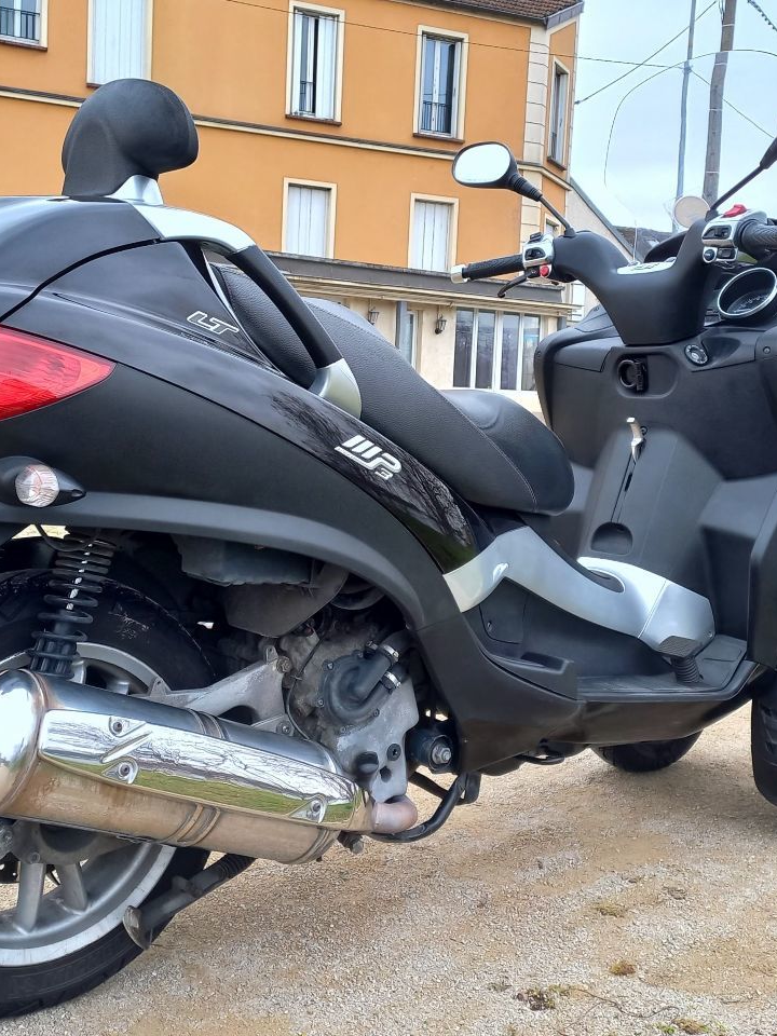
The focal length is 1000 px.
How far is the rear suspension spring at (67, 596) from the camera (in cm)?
108.5
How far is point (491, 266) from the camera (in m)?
2.00
